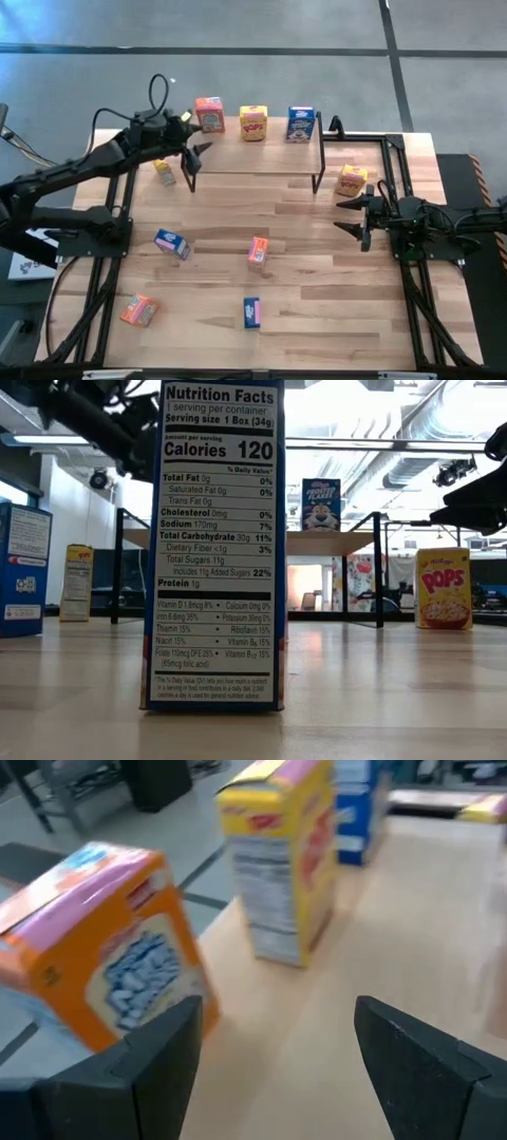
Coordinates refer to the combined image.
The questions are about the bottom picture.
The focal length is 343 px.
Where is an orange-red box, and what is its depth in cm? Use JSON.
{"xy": [103, 950], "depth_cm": 12.6}
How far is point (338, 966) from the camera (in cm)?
23.5
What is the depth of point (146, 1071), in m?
0.063
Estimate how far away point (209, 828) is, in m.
2.751
